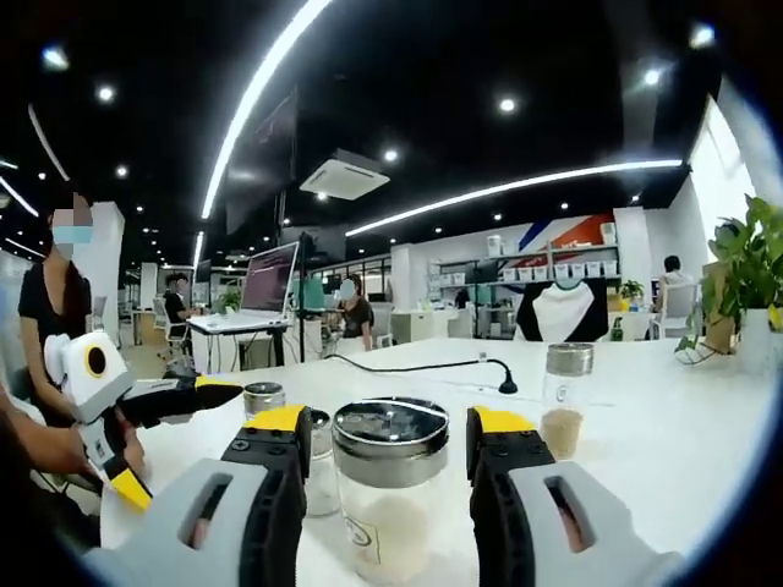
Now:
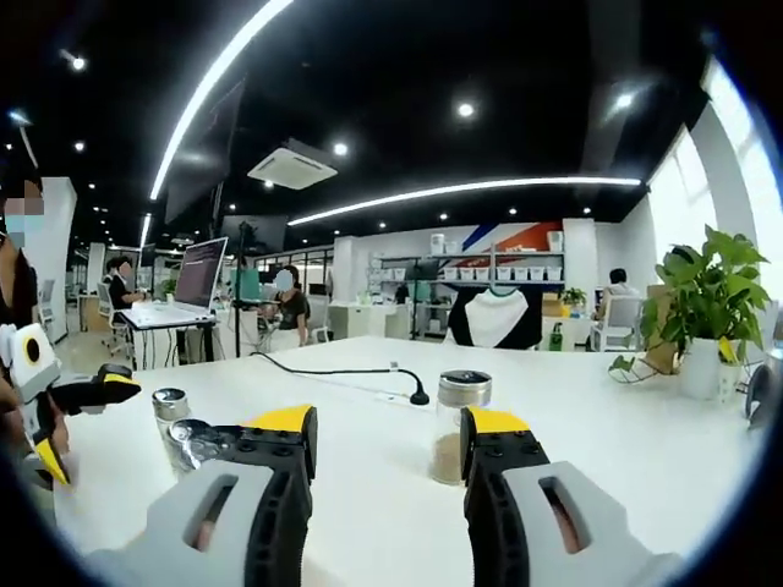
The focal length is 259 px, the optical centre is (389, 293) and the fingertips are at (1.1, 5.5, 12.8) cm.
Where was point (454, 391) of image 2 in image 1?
[565, 357]
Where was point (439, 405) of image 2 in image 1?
[549, 378]
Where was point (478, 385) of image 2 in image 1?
[583, 351]
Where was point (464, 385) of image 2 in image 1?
[572, 351]
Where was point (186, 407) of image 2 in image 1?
[282, 401]
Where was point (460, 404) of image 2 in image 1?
[569, 372]
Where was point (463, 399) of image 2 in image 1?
[571, 366]
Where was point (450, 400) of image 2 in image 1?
[562, 367]
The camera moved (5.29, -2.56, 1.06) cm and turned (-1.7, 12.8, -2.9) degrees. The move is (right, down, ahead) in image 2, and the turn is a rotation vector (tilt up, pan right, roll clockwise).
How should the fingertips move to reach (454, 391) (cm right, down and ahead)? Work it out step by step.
In image 1: (565, 357)
Lens distortion: too large to triangulate
Depth ≈ 22.0 cm
Right of the camera ≈ 6.0 cm
Down from the camera ≈ 9.1 cm
From the fingertips = (right, down, depth) - fingertips = (6.0, 9.1, 22.0) - (1.1, 5.5, 12.8) = (4.9, 3.6, 9.2) cm
Would closing now pinch that exact spot? no
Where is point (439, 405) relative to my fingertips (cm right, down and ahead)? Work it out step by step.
In image 1: (549, 378)
Lens distortion: too large to triangulate
Depth ≈ 23.4 cm
Right of the camera ≈ 5.0 cm
Down from the camera ≈ 11.0 cm
From the fingertips = (right, down, depth) - fingertips = (5.0, 11.0, 23.4) - (1.1, 5.5, 12.8) = (3.9, 5.5, 10.6) cm
Would closing now pinch that exact spot? no
